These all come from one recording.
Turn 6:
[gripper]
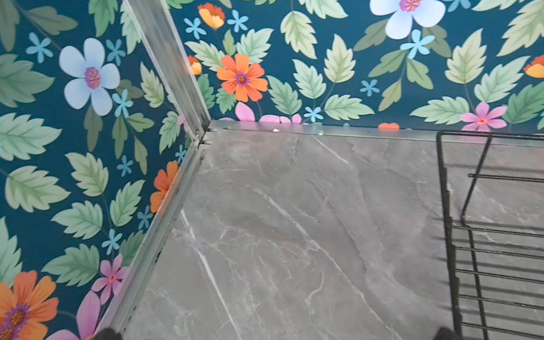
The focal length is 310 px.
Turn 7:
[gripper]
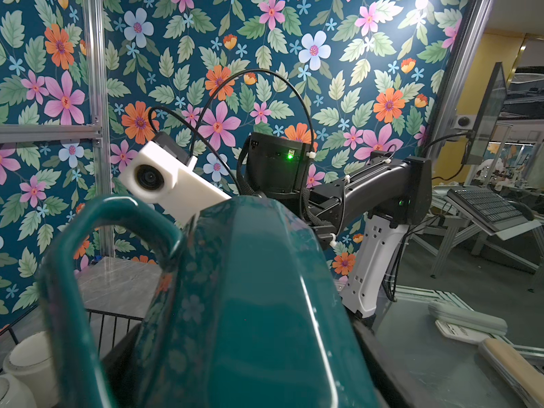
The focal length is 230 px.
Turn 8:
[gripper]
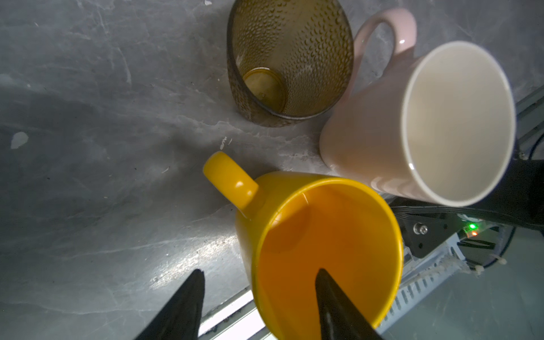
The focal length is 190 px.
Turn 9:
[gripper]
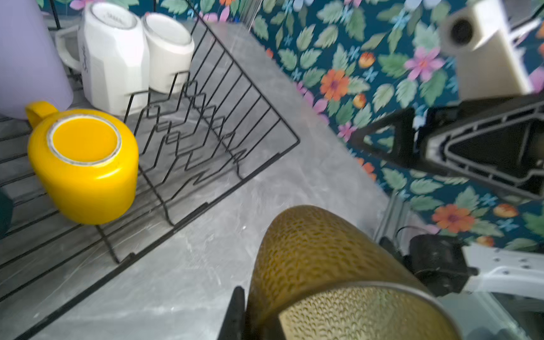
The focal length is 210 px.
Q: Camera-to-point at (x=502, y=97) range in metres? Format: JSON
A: {"estimate_m": 0.187}
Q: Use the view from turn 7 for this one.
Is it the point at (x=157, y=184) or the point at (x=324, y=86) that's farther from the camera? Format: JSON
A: {"estimate": "point at (x=324, y=86)"}
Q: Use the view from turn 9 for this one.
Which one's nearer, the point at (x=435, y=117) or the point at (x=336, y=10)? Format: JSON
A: {"estimate": "point at (x=435, y=117)"}
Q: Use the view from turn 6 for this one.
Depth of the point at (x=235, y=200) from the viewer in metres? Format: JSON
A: {"estimate_m": 0.463}
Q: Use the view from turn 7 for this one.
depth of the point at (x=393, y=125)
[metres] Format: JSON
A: {"estimate_m": 0.727}
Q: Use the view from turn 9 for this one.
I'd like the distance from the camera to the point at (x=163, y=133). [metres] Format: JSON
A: {"estimate_m": 0.353}
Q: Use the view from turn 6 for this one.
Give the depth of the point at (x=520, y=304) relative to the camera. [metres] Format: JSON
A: {"estimate_m": 0.309}
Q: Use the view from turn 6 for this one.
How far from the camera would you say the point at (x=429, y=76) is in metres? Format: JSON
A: {"estimate_m": 0.428}
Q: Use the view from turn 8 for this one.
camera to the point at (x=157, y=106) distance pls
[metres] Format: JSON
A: {"estimate_m": 0.158}
